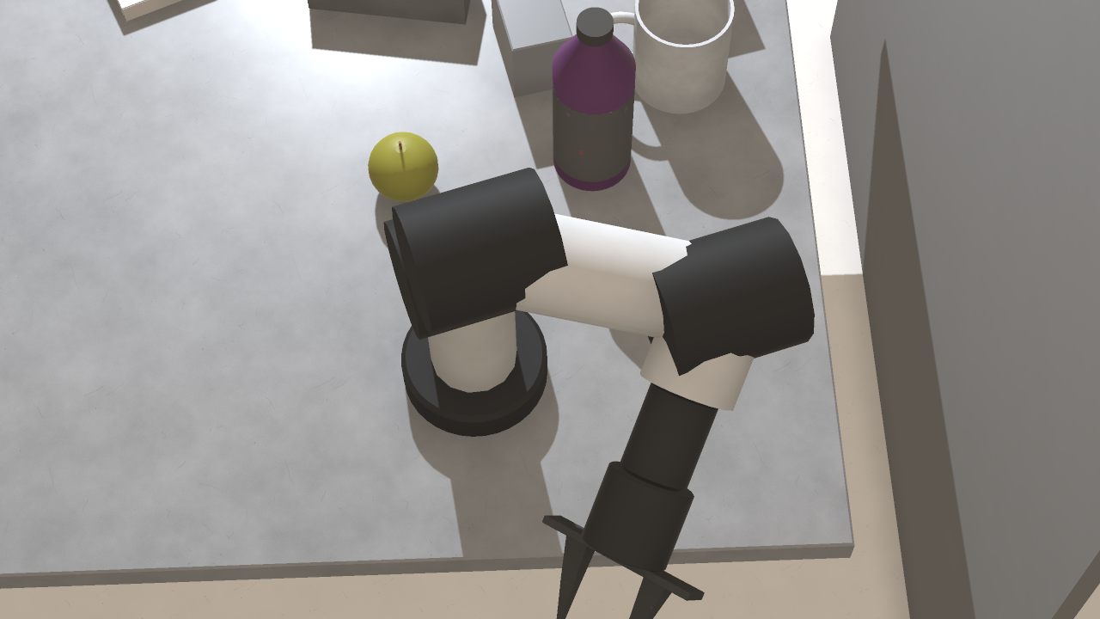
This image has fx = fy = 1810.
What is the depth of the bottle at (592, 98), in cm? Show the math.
Physical size ~ 6.7 cm
Opposite edges: (553, 98), (633, 98)
Apparent size = 633 - 553 = 80 px
Distance from the camera = focal length * physical size / apparent size = 1810 * 6.7 / 80 = 151.6 cm
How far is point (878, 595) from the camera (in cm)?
221.9
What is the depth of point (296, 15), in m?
1.707
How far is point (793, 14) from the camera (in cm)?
265.0
